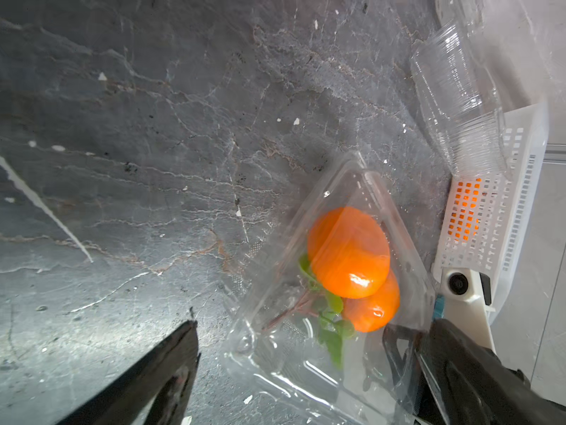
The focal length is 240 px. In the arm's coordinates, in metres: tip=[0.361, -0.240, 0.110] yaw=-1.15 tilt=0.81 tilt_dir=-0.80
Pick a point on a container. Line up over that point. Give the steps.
Container: at (296, 378)
Where the gripper would land: (218, 261)
Gap right in the picture ≈ 0.067 m
Gap up in the picture ≈ -0.143 m
Picture right, in the arm's axes = (cos(yaw), sin(yaw)) = (cos(-1.15), sin(-1.15)) = (0.408, -0.913)
Picture up, in the arm's axes = (-sin(yaw), cos(yaw)) = (0.913, 0.408)
Move = gap right * picture right + gap up * picture up = 0.067 * (0.408, -0.913) + (-0.143) * (0.913, 0.408) = (-0.103, -0.120) m
New position = tip + move = (0.361, -0.240) + (-0.103, -0.120) = (0.258, -0.360) m
Distance to move = sqrt((-0.103)^2 + (-0.120)^2) = 0.158 m
Lined up before the move (within 0.02 m)? 0.158 >= 0.02, so no
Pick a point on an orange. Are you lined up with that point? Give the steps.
Orange: at (379, 313)
Where the gripper would land: (218, 261)
Gap right in the picture ≈ 0.101 m
Gap up in the picture ≈ -0.056 m
Picture right, in the arm's axes = (cos(yaw), sin(yaw)) = (cos(-1.15), sin(-1.15)) = (0.408, -0.913)
Picture up, in the arm's axes = (-sin(yaw), cos(yaw)) = (0.913, 0.408)
Move = gap right * picture right + gap up * picture up = 0.101 * (0.408, -0.913) + (-0.056) * (0.913, 0.408) = (-0.010, -0.115) m
New position = tip + move = (0.361, -0.240) + (-0.010, -0.115) = (0.351, -0.355) m
Distance to move = sqrt((-0.010)^2 + (-0.115)^2) = 0.115 m
Lined up (within 0.02 m)? 0.115 >= 0.02, so no
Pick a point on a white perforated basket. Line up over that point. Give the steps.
White perforated basket: at (490, 202)
Where the gripper would land: (218, 261)
Gap right in the picture ≈ 0.397 m
Gap up in the picture ≈ -0.012 m (measured in the arm's xy plane; from this camera angle, the point appears above the landing spot)
Picture right, in the arm's axes = (cos(yaw), sin(yaw)) = (cos(-1.15), sin(-1.15)) = (0.408, -0.913)
Picture up, in the arm's axes = (-sin(yaw), cos(yaw)) = (0.913, 0.408)
Move = gap right * picture right + gap up * picture up = 0.397 * (0.408, -0.913) + (-0.012) * (0.913, 0.408) = (0.151, -0.367) m
New position = tip + move = (0.361, -0.240) + (0.151, -0.367) = (0.512, -0.607) m
Distance to move = sqrt(0.151^2 + (-0.367)^2) = 0.397 m
Lined up before the move (within 0.02 m)? 0.397 >= 0.02, so no
